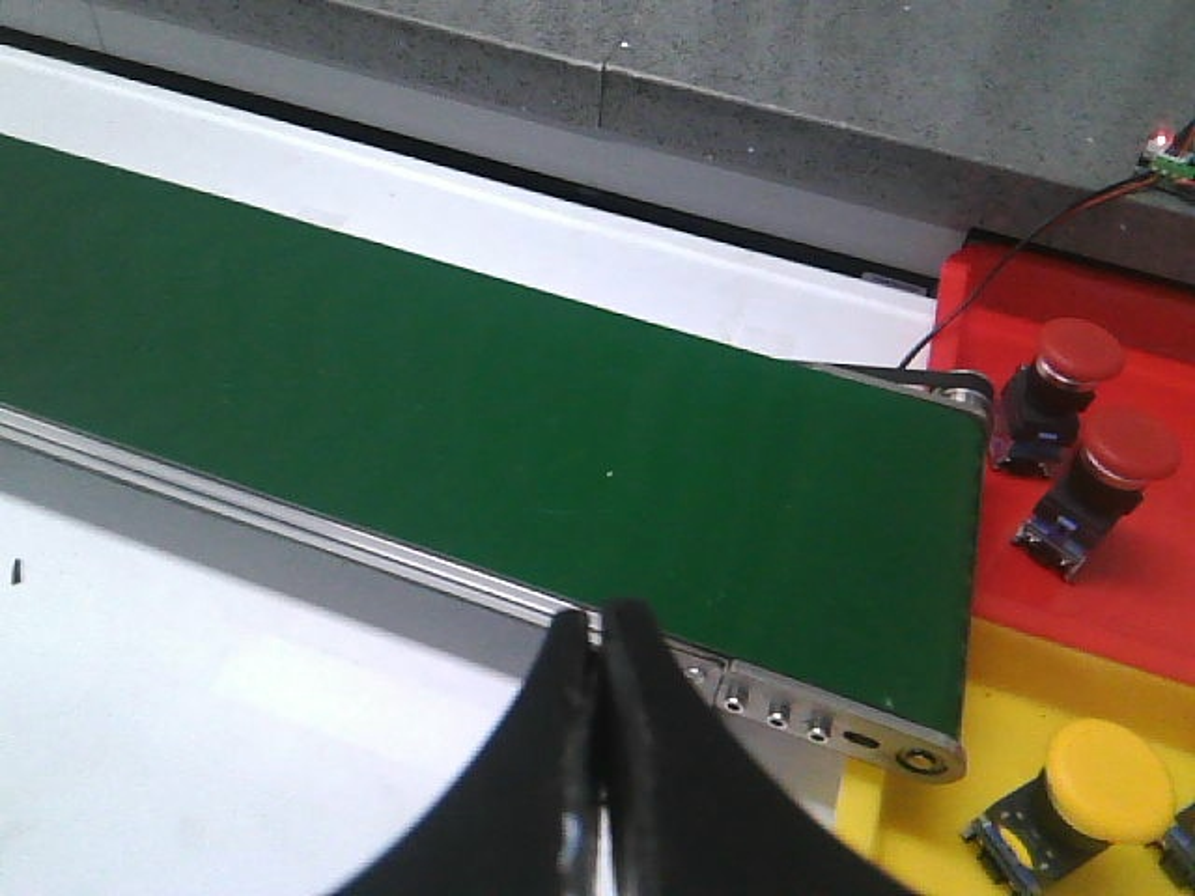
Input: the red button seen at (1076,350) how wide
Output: 0.035 m.
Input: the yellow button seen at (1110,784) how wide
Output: 0.038 m.
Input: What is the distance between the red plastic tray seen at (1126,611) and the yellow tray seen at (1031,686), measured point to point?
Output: 0.072 m.
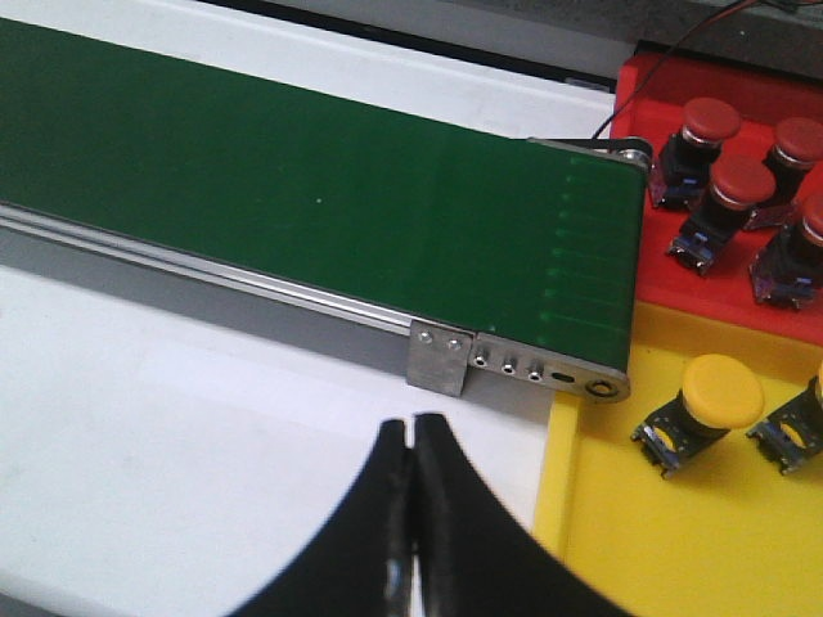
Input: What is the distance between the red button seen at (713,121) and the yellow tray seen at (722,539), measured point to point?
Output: 0.253 m.
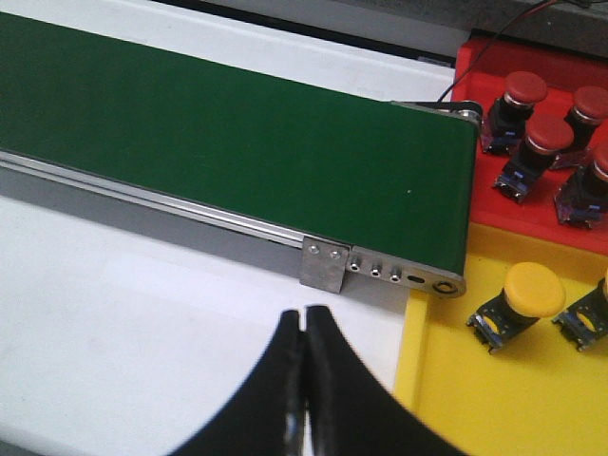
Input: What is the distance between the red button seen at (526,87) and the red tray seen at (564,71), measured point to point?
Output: 0.140 m.
